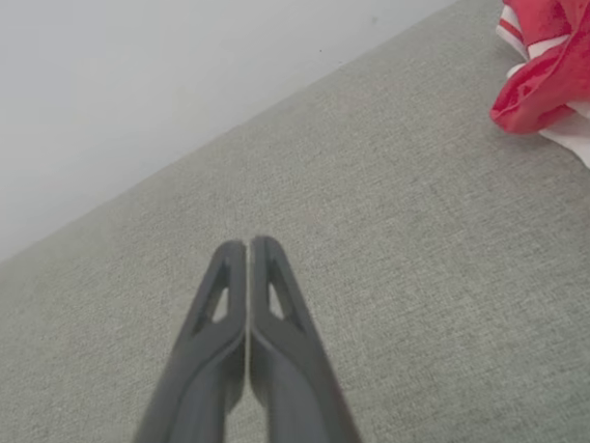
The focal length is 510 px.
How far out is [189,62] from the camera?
563 mm

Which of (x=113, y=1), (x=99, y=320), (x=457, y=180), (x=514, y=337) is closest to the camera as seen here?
(x=514, y=337)

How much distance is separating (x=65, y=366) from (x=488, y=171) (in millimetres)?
254

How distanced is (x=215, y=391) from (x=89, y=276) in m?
0.312

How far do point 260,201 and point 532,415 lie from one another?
0.611ft

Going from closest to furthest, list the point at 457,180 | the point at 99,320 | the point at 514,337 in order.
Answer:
the point at 514,337, the point at 457,180, the point at 99,320

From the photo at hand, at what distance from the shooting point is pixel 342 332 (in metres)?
0.230

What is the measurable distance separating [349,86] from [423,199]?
15.3cm

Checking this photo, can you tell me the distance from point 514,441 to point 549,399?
0.69 inches

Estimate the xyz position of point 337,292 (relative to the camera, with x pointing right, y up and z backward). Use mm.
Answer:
(19, -32, -245)

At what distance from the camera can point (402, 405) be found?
0.201 meters

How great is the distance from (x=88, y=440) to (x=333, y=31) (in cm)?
48.1

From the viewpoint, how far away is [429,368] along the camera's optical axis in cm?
20.4

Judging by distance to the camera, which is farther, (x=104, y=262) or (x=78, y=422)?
(x=104, y=262)

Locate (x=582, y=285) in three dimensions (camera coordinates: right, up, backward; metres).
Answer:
(0.103, -0.023, -0.200)

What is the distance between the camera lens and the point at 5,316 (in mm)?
376

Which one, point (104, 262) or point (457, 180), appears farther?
point (104, 262)

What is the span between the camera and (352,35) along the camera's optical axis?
0.584 m

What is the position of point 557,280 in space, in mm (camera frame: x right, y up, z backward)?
(97, -21, -205)

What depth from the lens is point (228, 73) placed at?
579 mm

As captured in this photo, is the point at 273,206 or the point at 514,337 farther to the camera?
the point at 273,206

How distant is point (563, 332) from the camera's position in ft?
0.632

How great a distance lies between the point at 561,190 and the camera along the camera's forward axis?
230 mm
